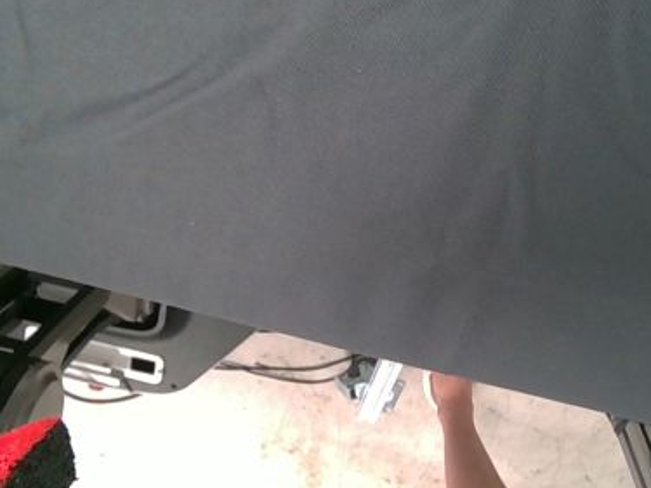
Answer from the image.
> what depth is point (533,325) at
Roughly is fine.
25 cm
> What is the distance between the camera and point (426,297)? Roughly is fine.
25 cm
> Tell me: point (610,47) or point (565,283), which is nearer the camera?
Point (610,47)
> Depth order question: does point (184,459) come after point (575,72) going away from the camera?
Yes
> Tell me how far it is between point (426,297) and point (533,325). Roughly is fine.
4 cm
